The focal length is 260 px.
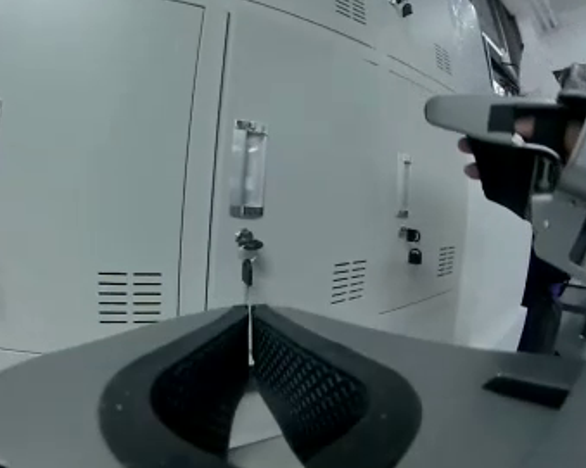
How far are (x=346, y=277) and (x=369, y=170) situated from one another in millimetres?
162

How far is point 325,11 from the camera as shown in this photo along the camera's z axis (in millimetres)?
312

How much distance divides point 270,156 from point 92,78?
0.714ft

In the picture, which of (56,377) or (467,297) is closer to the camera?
(56,377)

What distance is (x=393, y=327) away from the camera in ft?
1.563

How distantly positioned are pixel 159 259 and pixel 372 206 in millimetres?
307

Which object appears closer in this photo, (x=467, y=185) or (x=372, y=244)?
(x=372, y=244)

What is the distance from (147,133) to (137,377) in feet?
0.792

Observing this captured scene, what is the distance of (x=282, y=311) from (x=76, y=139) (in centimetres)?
24.9

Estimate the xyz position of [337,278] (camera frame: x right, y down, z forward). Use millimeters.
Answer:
(64, 65, 383)

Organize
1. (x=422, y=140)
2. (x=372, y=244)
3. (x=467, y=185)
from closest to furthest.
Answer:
(x=372, y=244) < (x=422, y=140) < (x=467, y=185)

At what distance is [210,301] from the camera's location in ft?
0.952

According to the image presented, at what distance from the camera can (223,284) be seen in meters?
0.294

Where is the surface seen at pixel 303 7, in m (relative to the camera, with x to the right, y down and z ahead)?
(0.028, -0.323, 0.292)

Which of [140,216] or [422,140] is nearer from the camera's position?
[140,216]

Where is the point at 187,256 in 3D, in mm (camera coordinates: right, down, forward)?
(-112, 27, 269)

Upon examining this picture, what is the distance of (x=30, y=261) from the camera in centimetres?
18.5

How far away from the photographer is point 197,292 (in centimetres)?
28.2

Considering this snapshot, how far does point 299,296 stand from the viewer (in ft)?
1.151

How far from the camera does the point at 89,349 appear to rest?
0.068m

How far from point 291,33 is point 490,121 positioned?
0.897 ft

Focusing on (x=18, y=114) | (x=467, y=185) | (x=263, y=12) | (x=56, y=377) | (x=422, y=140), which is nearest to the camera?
(x=56, y=377)

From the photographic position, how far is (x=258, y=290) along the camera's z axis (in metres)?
0.318
